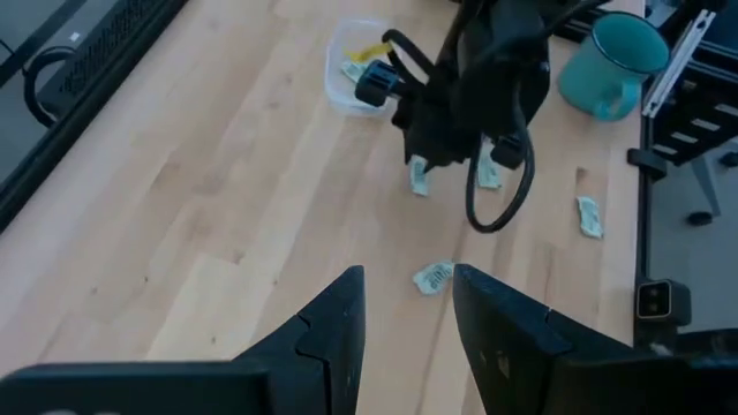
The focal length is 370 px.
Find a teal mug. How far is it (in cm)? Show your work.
Location: (620, 55)
Opposite edges: (583, 44), (640, 85)
Apparent size = √((640 - 583)² + (85 - 44)²) = 70 px
Actual size ≈ 9.3 cm
Distance from the camera = focal length × actual size / apparent size = 370 × 9.3 / 70 = 49.2 cm
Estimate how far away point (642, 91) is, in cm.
59.5
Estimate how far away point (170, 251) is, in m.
0.414
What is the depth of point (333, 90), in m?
0.524
